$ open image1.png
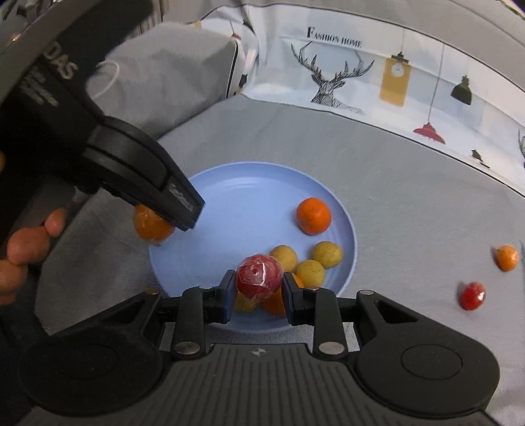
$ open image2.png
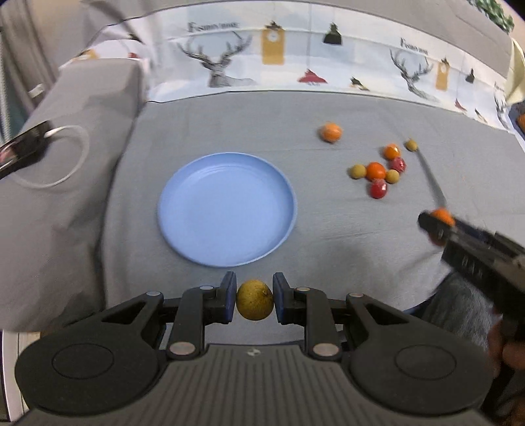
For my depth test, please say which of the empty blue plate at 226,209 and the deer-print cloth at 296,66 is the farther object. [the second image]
The deer-print cloth.
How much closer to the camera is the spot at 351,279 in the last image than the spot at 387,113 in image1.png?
13.9 cm.
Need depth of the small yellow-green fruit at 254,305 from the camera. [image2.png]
12.0 cm.
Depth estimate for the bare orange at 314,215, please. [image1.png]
23.4 cm.
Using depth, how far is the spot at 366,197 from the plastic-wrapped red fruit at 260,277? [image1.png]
22.5 cm.
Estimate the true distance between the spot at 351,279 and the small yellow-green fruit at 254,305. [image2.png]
24.0 cm.
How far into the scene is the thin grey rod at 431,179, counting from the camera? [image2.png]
41.2 cm.
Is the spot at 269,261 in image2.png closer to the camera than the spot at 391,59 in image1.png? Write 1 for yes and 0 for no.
1
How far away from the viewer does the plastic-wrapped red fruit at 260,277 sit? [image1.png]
12.9 cm.
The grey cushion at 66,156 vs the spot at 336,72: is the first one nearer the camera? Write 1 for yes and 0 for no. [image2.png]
1
